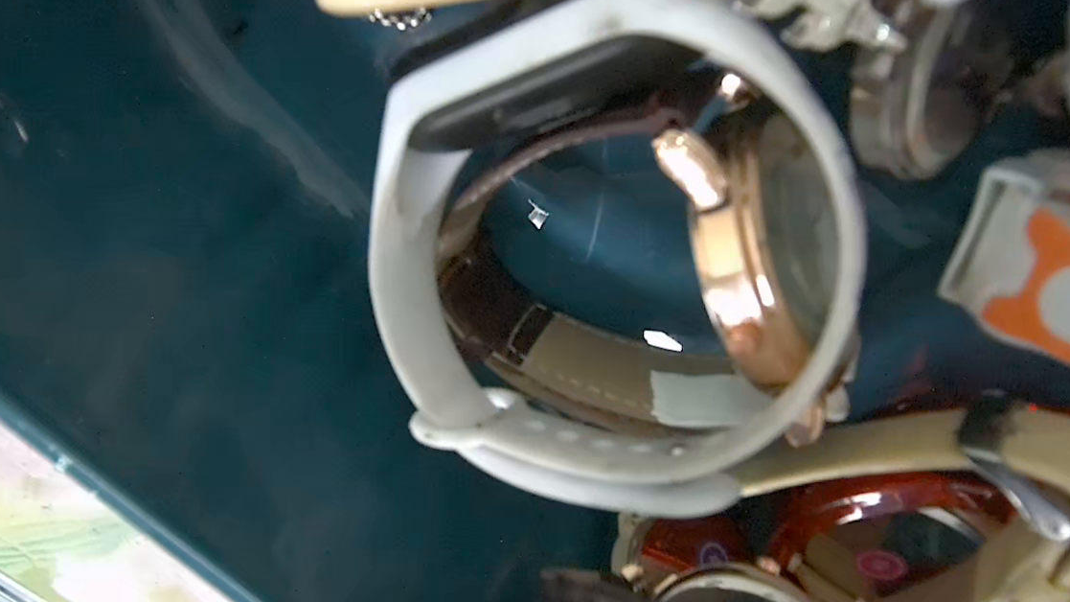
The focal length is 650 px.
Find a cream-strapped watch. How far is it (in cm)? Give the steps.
Location: (568, 459)
Edge pixels: (382, 339), (853, 182)
Apparent size = √((853 − 382)² + (339 − 182)²) = 496 px
Actual size ≈ 6.6 cm
Depth = focal length × actual size / apparent size = 650 × 6.6 / 496 = 8.6 cm
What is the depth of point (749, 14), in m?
0.07
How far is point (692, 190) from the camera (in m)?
0.08
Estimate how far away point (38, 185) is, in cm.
10.3
